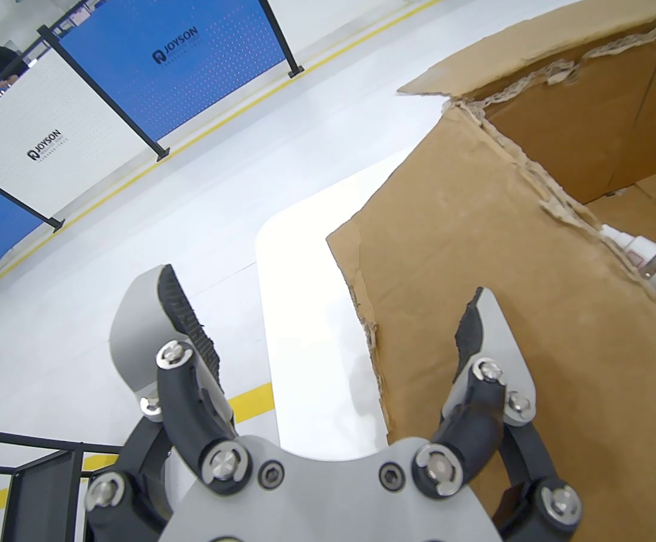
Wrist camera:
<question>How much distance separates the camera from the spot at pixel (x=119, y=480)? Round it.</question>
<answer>6 cm</answer>
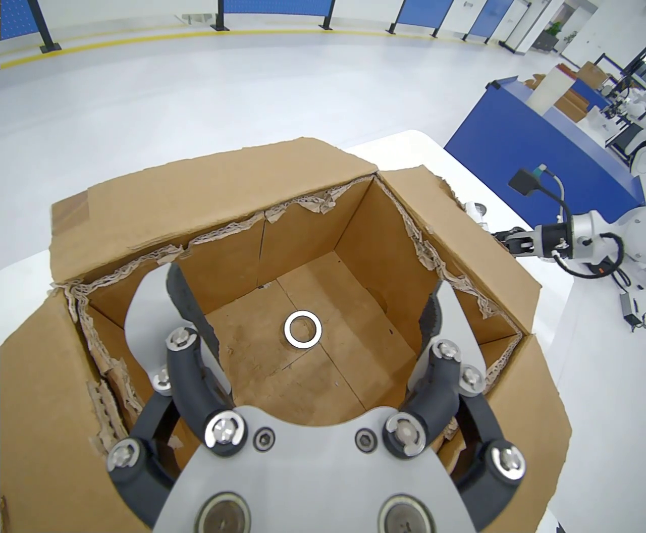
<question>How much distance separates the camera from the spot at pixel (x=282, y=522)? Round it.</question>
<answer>5 cm</answer>
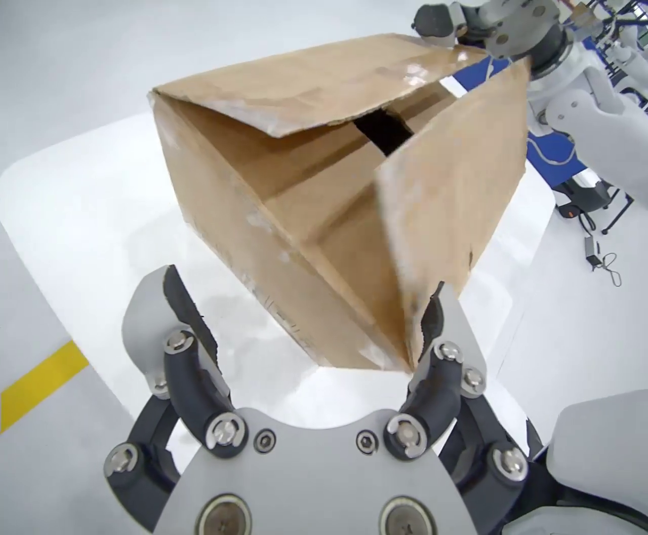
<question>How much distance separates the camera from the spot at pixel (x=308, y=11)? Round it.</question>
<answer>178 cm</answer>
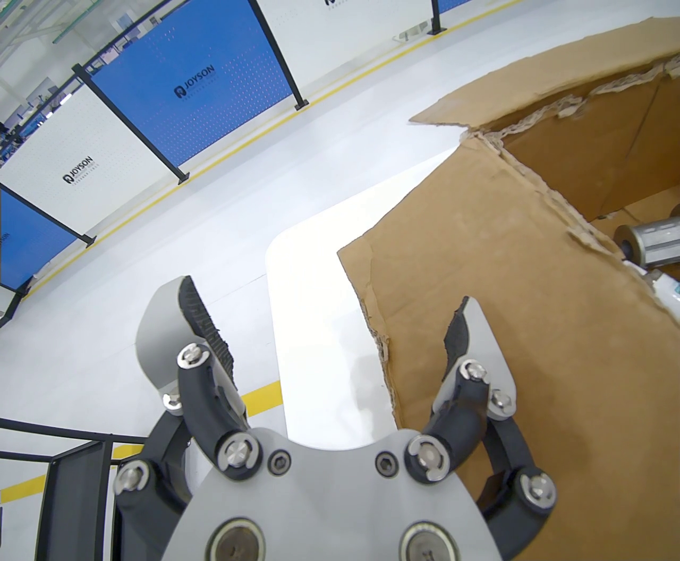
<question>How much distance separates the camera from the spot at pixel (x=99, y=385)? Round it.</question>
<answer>145 cm</answer>
